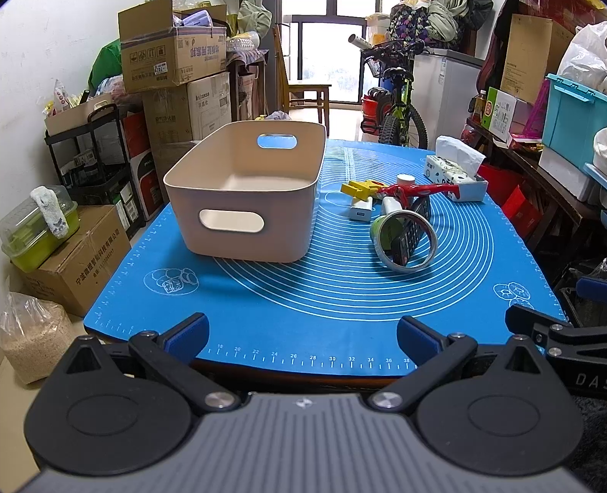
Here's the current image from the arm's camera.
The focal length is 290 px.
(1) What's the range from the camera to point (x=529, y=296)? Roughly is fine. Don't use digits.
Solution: Thirty-three centimetres
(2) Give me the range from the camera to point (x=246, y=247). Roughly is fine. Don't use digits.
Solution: Thirty-six centimetres
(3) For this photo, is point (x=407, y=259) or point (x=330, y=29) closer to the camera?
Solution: Point (x=407, y=259)
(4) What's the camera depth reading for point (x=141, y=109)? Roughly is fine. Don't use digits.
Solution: One hundred four centimetres
